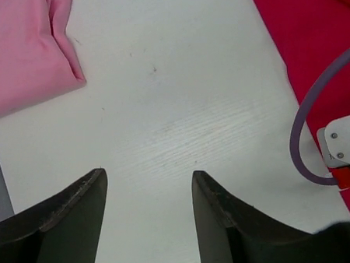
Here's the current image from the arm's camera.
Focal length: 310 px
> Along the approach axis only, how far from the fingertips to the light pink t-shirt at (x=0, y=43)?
32.2 cm
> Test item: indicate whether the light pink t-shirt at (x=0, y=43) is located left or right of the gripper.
left
